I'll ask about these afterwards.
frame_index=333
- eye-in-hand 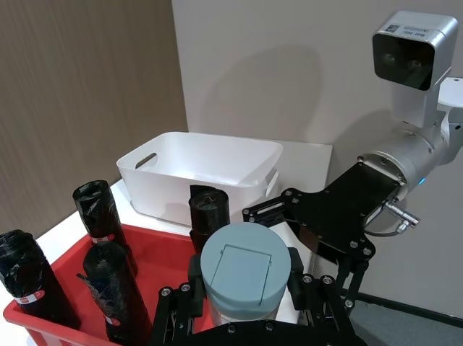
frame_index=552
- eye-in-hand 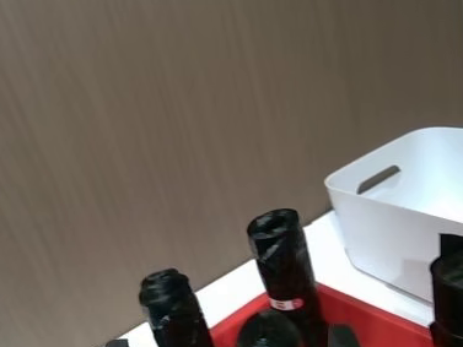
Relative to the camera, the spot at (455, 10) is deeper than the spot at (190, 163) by 0.221 m.
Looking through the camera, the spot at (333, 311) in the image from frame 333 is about 0.141 m away.
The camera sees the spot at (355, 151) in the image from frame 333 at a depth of 0.845 m.
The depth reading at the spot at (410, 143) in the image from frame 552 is 0.640 m.
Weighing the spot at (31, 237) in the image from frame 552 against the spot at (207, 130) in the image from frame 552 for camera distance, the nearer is the spot at (31, 237) in the image from frame 552.
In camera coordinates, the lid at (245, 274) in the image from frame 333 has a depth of 0.156 m.
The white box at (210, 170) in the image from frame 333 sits 0.699 m from the camera.
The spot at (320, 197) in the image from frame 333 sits 0.246 m from the camera.
